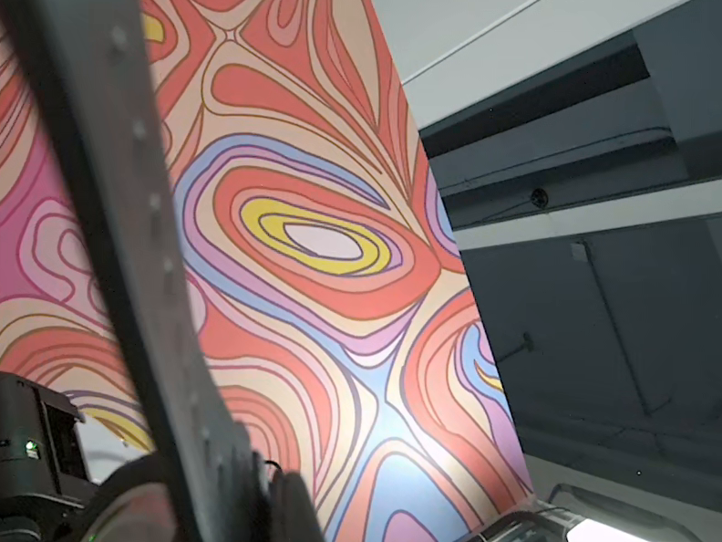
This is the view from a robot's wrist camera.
Q: Guess how far the surface at x=640, y=101 is from the lens. No need to be exact.
A: roughly 97 inches
Q: The surface at x=374, y=195 — depth? No need to be exact.
A: roughly 36 inches
Q: How far into the scene is the surface at x=24, y=397, counting from the camera? No need to be exact.
A: roughly 12 inches
Q: Estimate the camera's range to the surface at x=463, y=352. No need to be exact.
A: roughly 39 inches
Q: Checking: how far is the surface at x=359, y=396 from the surface at x=374, y=195? No need to be exact.
A: roughly 10 inches
Q: camera distance: the surface at x=703, y=78 less than the surface at x=254, y=78?
A: no
Q: How far does the camera sit from the surface at x=359, y=396? No need to be exact.
A: roughly 35 inches
Q: Say how far the surface at x=640, y=101 is from the surface at x=463, y=352. No need to be exact.
A: roughly 73 inches
